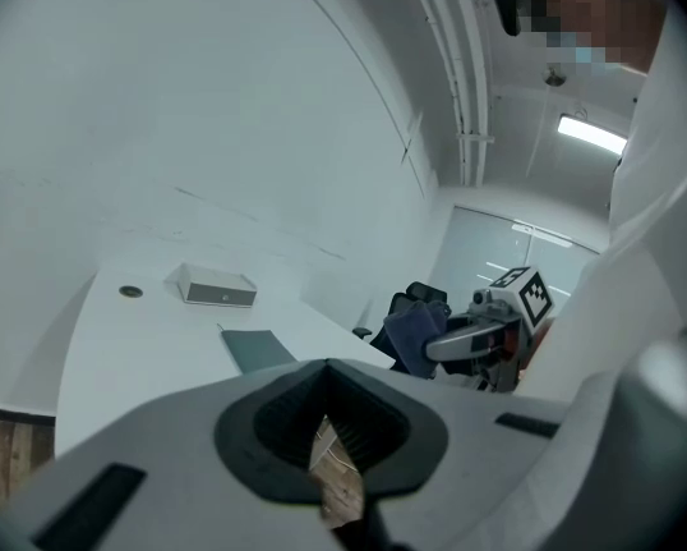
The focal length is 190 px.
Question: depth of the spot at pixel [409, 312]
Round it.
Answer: 21 centimetres

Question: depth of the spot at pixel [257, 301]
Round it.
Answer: 77 centimetres

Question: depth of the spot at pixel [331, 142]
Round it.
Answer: 86 centimetres

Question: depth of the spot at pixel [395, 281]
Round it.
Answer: 224 centimetres

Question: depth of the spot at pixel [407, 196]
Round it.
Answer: 180 centimetres

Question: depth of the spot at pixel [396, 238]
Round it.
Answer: 187 centimetres

